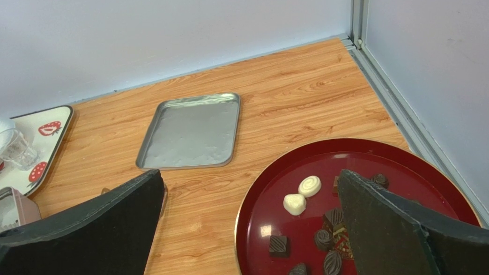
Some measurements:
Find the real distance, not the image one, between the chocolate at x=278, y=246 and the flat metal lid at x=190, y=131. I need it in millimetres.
about 300 millimetres
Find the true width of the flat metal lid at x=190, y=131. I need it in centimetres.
about 19 centimetres
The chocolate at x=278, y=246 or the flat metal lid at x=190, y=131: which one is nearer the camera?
the chocolate
